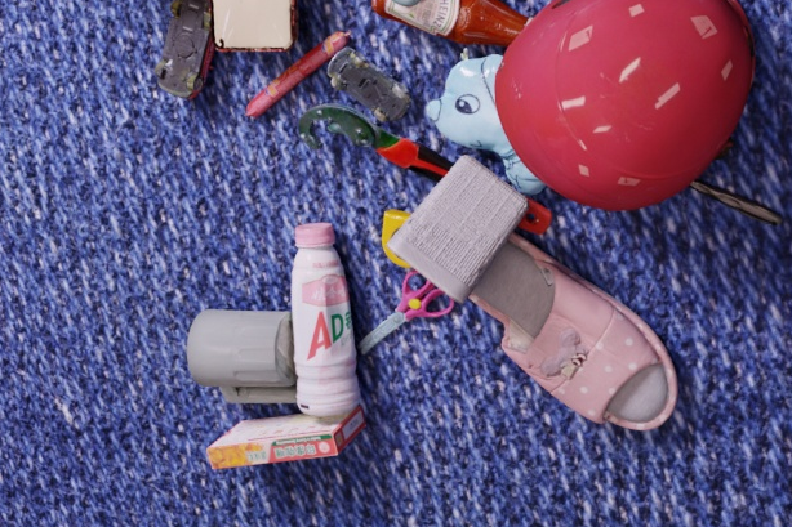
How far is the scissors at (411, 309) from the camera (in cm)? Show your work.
Opposite edges: (418, 272), (362, 356)
Actual size across the line of sight ≈ 10.4 cm
Apparent size = √((418 − 362)² + (356 − 272)²) = 101 px
Focal length ≈ 1180 px
Distance = focal length × actual size ÷ apparent size = 1180 × 10.4 ÷ 101 = 121.5 cm
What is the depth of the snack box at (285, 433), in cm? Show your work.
Opposite edges: (207, 447), (361, 429)
Actual size across the line of sight ≈ 16.8 cm
Apparent size = √((361 − 207)² + (447 − 429)²) = 155 px
Distance = focal length × actual size ÷ apparent size = 1180 × 16.8 ÷ 155 = 127.9 cm
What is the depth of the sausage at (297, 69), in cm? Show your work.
Opposite edges: (245, 115), (347, 32)
Actual size across the line of sight ≈ 13.5 cm
Apparent size = √((347 − 245)² + (115 − 32)²) = 132 px
Distance = focal length × actual size ÷ apparent size = 1180 × 13.5 ÷ 132 = 120.7 cm
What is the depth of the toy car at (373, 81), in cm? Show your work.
Opposite edges: (332, 58), (405, 115)
Actual size across the line of sight ≈ 9.3 cm
Apparent size = √((405 − 332)² + (115 − 58)²) = 93 px
Distance = focal length × actual size ÷ apparent size = 1180 × 9.3 ÷ 93 = 118.0 cm
